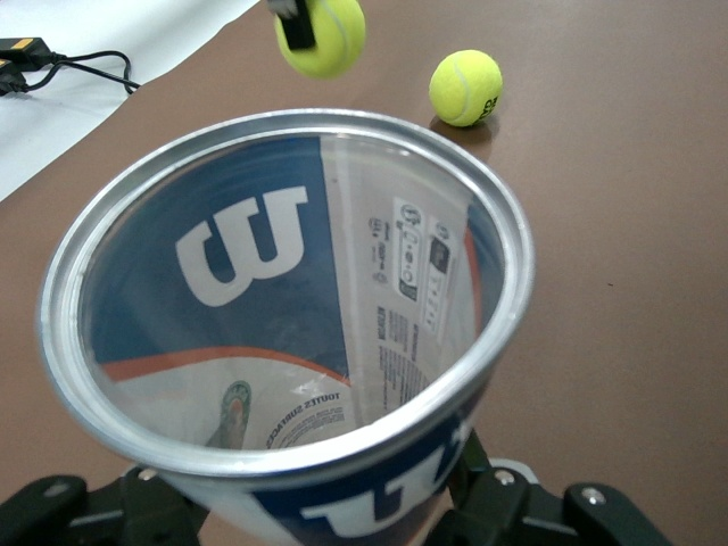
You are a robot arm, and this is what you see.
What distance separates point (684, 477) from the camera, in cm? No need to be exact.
23 cm or so.

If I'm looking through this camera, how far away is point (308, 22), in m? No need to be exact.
The camera is 0.32 m from point (308, 22).

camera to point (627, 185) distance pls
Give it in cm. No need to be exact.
It's about 36 cm away.

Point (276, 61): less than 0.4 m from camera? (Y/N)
N

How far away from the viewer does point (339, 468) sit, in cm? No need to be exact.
Close to 7 cm.

